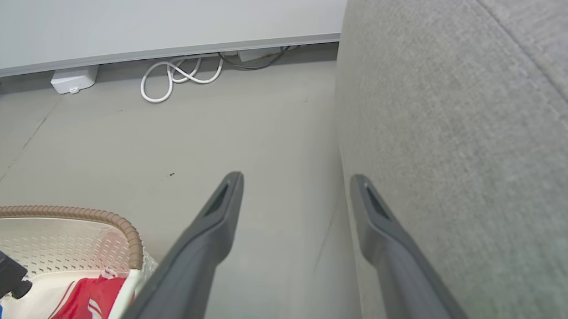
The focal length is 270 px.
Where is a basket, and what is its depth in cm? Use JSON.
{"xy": [56, 213], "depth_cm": 27.5}
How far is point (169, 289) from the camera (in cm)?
6.2
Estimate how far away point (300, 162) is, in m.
0.494
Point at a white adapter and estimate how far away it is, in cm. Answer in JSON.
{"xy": [74, 77], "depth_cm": 64.0}
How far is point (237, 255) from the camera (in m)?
0.397
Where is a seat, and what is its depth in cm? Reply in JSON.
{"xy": [500, 135], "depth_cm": 9.2}
